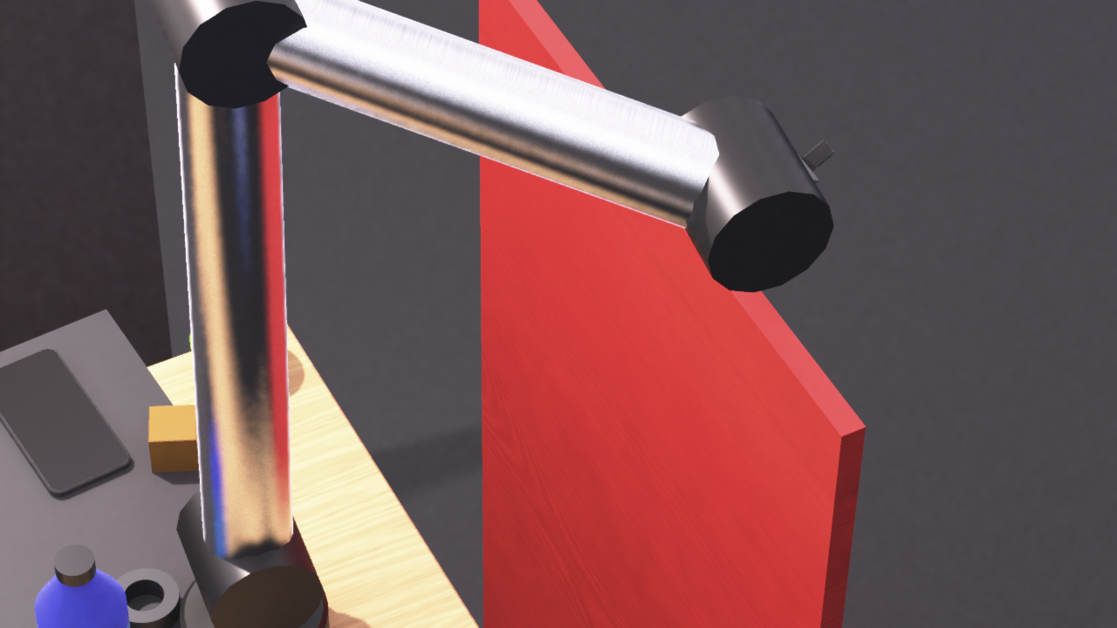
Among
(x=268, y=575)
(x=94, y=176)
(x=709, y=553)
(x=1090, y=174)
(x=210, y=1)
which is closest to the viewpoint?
(x=210, y=1)

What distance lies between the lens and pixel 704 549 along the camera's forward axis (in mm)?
2691

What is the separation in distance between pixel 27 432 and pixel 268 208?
58.6 centimetres

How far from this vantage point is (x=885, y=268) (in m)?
3.809

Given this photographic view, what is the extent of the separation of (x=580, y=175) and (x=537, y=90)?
6.3cm

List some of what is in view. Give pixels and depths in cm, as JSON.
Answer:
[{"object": "phone", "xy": [58, 424], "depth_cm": 277.5}]

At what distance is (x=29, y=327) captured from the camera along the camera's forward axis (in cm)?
324.0

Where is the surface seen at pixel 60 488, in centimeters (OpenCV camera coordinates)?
(-40.8, 14.3, 272.6)

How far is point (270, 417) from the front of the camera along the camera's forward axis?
7.905ft

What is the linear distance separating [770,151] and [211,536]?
1.955ft

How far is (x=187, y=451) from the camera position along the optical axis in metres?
2.733

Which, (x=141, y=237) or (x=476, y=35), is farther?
(x=476, y=35)

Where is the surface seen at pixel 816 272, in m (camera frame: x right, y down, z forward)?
(0.295, -0.047, 3.803)

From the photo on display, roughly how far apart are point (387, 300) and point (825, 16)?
0.718 metres

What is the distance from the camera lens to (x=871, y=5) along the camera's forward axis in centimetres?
412.2

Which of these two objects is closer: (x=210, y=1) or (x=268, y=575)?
(x=210, y=1)

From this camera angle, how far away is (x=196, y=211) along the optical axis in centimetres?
226.1

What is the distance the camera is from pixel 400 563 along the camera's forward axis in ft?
8.816
